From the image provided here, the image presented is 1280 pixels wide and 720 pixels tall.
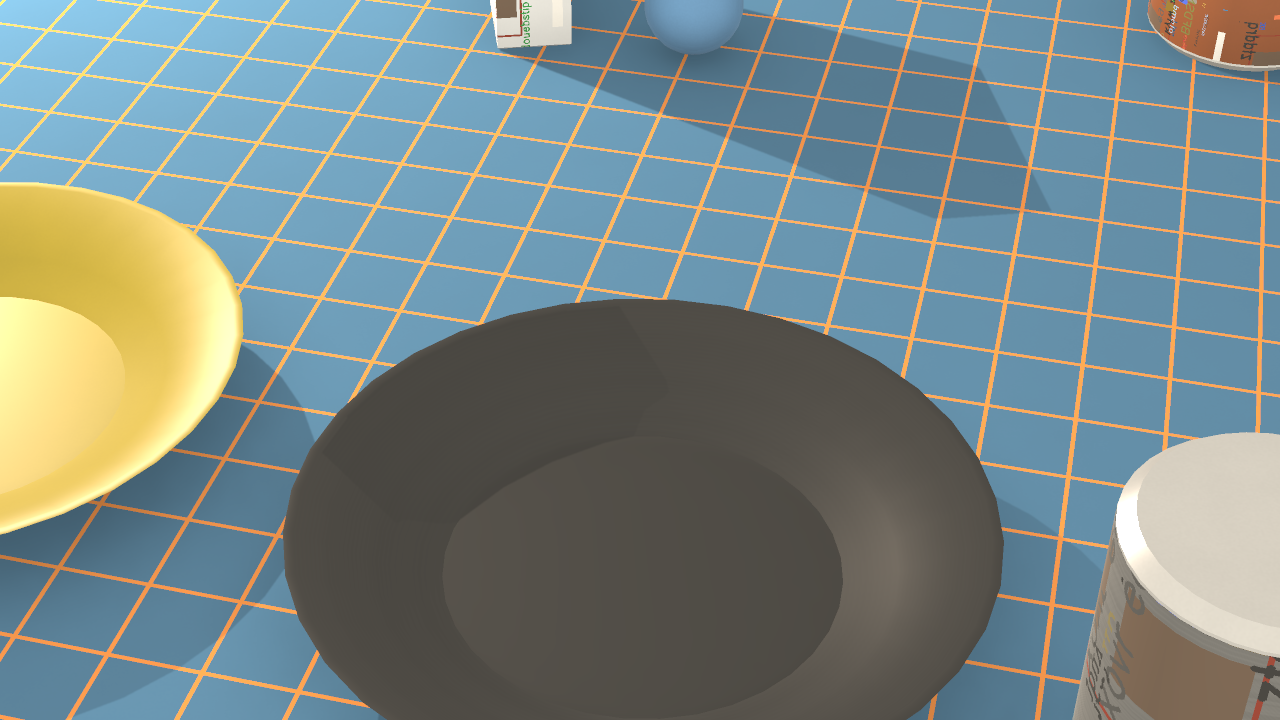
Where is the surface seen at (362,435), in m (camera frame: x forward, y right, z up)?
(0.638, -0.084, -0.023)

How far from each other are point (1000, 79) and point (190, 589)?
1.309ft

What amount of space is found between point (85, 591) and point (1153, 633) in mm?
311

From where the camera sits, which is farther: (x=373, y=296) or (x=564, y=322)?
(x=373, y=296)

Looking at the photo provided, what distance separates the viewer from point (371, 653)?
573 millimetres

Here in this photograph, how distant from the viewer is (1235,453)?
50.1 cm

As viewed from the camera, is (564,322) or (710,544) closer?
(710,544)

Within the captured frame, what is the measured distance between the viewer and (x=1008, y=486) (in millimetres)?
655

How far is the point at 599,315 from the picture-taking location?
0.682 metres

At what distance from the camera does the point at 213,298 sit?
691 mm

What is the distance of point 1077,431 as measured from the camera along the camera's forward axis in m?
0.676

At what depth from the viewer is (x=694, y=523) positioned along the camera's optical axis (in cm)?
63.5

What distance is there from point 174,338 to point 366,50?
209 mm

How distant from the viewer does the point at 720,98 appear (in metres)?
0.830

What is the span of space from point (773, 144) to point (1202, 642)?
37.7 cm

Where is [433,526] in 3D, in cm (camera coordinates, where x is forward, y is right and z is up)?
(62.9, -6.2, -5.0)

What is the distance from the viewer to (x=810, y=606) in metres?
0.608

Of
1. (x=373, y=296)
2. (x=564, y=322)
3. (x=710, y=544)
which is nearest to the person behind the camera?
(x=710, y=544)

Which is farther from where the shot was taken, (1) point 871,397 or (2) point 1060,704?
(1) point 871,397

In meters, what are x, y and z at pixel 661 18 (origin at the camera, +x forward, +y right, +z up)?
(0.834, 0.008, 0.135)

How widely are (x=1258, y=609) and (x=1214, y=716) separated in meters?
0.029

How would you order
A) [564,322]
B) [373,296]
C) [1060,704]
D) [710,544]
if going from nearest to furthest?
[1060,704] < [710,544] < [564,322] < [373,296]

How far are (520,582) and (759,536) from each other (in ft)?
0.240
